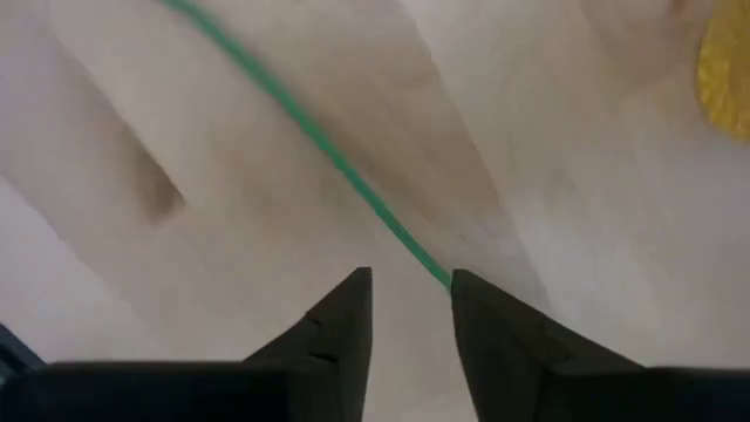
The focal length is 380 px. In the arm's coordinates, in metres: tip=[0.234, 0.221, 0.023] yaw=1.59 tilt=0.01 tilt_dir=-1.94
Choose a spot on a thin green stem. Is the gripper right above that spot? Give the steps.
Thin green stem: at (316, 140)
Spot straight below the gripper: (407, 239)
Gap right in the image ≈ -0.030 m
Gap up in the image ≈ 0.036 m
Image right, in the arm's axes = (cos(yaw), sin(yaw)) = (cos(1.59), sin(1.59)) = (-0.019, 1.000)
Image up, in the arm's axes = (-sin(yaw), cos(yaw)) = (-1.000, -0.019)
Move = gap right × image right + gap up × image up = -0.030 × (-0.019, 1.000) + 0.036 × (-1.000, -0.019) = (-0.035, -0.031) m
New position = tip + move = (0.234, 0.221) + (-0.035, -0.031) = (0.199, 0.190) m
Length of the move = √((-0.035)² + (-0.031)²) = 0.047 m
Lined up (within 0.02 m)? 0.047 ≥ 0.02, so no
